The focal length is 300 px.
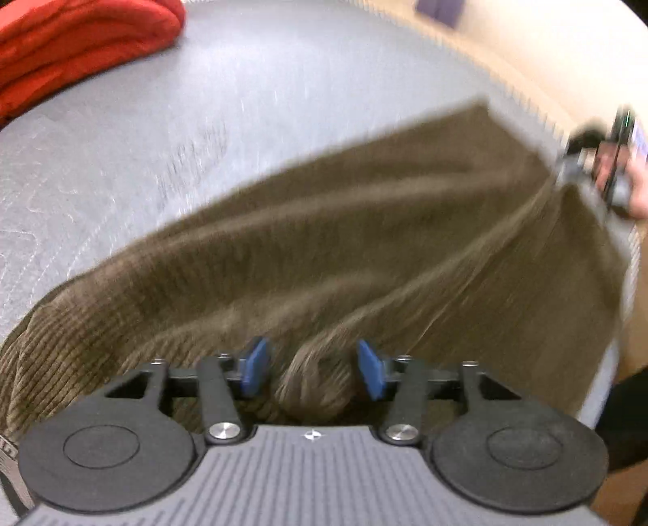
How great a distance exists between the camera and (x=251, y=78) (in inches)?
16.29

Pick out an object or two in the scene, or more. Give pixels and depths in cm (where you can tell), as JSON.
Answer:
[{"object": "folded red duvet", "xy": [81, 48]}, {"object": "grey quilted mattress", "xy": [243, 101], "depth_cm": 37.6}]

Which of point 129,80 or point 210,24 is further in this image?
point 210,24

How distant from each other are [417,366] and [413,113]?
470 mm

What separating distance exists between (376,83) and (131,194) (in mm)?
449

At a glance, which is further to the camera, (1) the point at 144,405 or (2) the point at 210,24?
(2) the point at 210,24

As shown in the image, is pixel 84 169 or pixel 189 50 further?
pixel 189 50

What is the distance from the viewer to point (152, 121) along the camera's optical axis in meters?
0.331

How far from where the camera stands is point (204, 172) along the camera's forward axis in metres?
0.298

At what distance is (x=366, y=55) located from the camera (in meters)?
0.549

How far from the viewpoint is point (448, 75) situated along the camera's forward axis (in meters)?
0.592

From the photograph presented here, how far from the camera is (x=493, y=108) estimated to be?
1.803 ft

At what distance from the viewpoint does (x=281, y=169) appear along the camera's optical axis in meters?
0.305

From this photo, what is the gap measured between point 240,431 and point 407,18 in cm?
127.9

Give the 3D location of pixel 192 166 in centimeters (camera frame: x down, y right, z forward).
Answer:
(-11.3, -13.5, 30.0)

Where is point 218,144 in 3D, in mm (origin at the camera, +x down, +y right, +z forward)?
(-146, -113, 323)

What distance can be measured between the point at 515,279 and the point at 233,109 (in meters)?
0.416

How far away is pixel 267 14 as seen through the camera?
0.642 meters
